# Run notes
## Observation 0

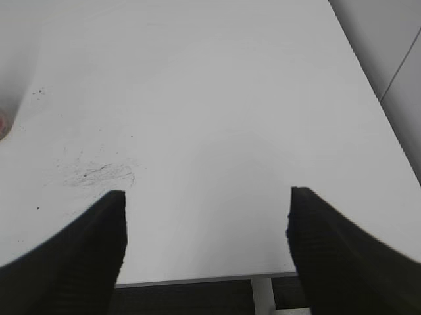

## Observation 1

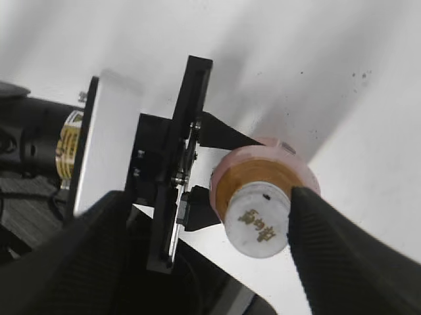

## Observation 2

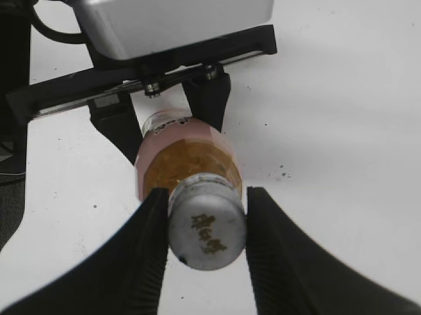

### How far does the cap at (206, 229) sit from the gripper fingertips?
0.4 inches

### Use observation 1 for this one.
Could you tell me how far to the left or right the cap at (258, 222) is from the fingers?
right 0.8 inches

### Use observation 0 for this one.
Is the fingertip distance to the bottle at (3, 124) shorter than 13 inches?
no

